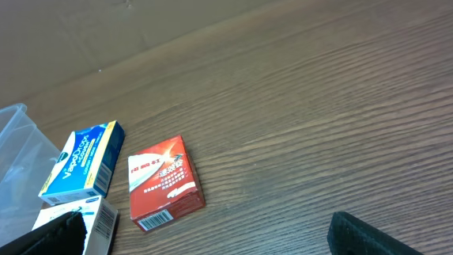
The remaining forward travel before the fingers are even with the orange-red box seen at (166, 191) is 13.3 centimeters.
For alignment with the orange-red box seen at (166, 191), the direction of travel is left.
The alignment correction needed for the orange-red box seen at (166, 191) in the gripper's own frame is 3.7 centimeters left and 8.6 centimeters down.
